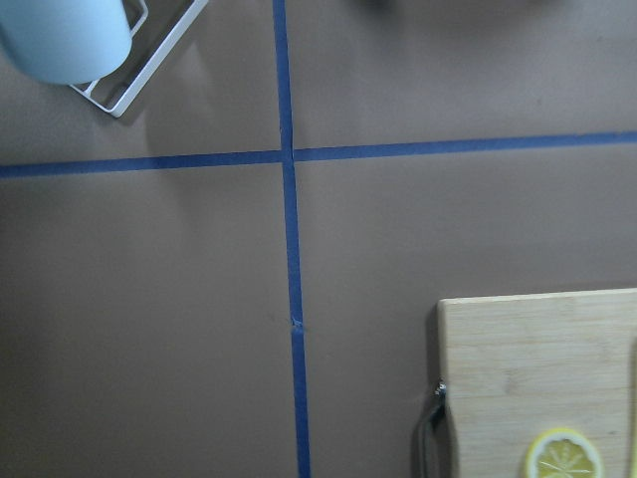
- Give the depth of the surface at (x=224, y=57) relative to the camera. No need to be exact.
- 38 cm
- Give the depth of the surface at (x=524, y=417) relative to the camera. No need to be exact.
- 35 cm
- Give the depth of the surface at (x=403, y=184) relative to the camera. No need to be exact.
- 37 cm
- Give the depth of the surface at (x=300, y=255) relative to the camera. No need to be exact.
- 37 cm
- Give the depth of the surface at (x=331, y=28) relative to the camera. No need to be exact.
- 38 cm
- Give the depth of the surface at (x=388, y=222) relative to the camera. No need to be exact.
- 37 cm
